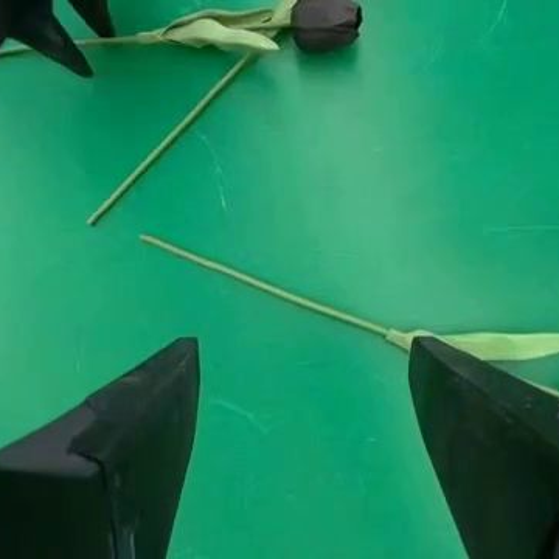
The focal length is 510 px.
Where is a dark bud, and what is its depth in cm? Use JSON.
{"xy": [319, 39], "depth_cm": 35.1}
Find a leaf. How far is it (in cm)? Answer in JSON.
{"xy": [493, 347], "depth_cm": 31.2}
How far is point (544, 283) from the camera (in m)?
0.318
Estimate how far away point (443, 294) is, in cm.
32.7
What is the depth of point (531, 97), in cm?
33.5
